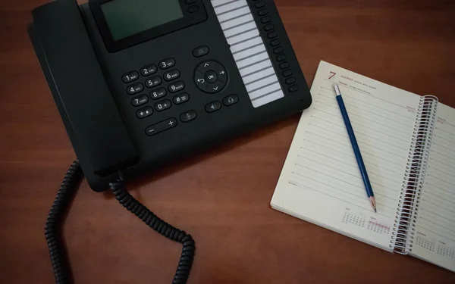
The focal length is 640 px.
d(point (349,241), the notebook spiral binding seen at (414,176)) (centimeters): 12.1
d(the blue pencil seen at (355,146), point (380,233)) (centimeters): 11.1
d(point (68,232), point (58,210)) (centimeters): 2.9
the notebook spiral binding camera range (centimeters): 80.0
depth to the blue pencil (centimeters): 79.4
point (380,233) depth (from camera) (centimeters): 77.0
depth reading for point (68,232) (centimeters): 76.9
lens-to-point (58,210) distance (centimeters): 76.4
